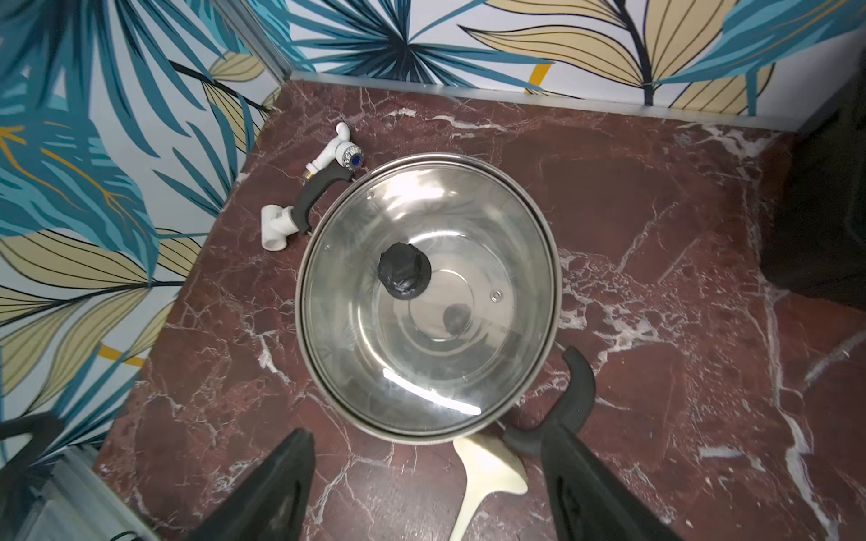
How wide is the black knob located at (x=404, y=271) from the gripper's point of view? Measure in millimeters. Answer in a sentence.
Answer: A gripper closing on the black knob located at (x=404, y=271) needs an opening of about 46 mm.
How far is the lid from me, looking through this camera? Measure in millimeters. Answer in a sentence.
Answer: The z-distance from the camera to the lid is 383 mm.
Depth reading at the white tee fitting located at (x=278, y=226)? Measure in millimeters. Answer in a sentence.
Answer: The white tee fitting located at (x=278, y=226) sits 463 mm from the camera.
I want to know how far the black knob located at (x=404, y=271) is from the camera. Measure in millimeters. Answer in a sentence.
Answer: The black knob located at (x=404, y=271) has a depth from the camera of 252 mm.
